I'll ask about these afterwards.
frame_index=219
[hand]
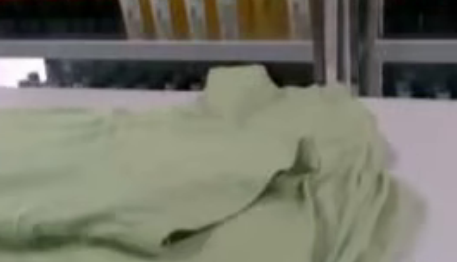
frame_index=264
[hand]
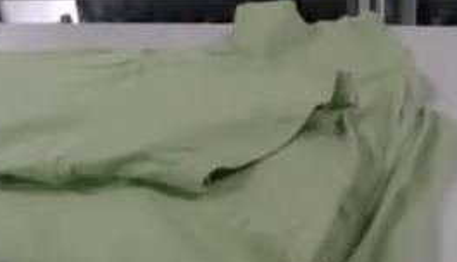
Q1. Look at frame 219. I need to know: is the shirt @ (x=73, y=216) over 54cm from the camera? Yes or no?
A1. No.

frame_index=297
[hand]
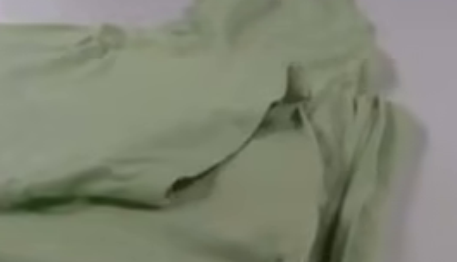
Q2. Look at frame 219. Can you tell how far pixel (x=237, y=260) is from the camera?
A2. 32.5cm, roughly.

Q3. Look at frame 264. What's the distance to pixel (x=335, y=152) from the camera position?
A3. It's 33.5cm away.

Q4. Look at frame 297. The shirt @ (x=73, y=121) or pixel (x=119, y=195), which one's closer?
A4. Pixel (x=119, y=195), it seems.

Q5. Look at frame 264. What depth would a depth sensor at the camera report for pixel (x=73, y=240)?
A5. The depth is 30.2cm.

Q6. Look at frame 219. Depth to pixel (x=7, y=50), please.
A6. 137.9cm, roughly.

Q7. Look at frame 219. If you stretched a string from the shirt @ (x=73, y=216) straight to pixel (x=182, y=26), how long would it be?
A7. Best guess: 88.5cm.

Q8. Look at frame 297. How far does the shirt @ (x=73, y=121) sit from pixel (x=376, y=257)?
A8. They're about 24.4cm apart.

